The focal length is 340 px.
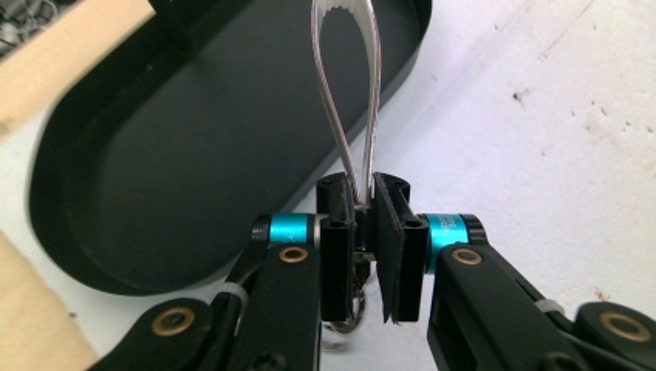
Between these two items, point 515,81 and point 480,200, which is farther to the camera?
point 515,81

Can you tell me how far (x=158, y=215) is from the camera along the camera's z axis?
215 millimetres

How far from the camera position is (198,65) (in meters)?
0.243

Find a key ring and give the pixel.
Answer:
(348,99)

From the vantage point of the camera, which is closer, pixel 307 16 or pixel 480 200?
pixel 480 200

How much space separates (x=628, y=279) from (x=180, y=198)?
0.280 meters

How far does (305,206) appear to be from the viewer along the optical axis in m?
0.215

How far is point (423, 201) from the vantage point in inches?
8.45

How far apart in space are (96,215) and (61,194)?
2.5cm

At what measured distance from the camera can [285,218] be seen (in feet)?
0.289

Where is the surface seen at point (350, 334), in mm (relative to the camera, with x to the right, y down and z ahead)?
(13, 87, 195)

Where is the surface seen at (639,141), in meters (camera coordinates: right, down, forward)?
(0.206, -0.029, 0.221)

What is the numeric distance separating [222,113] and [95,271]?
0.412 ft

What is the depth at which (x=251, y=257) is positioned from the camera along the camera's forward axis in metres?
0.079

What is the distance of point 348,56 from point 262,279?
8.35 inches

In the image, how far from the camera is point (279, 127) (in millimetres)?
229

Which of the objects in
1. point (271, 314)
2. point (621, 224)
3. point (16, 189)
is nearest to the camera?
point (271, 314)

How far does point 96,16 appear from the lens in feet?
0.931
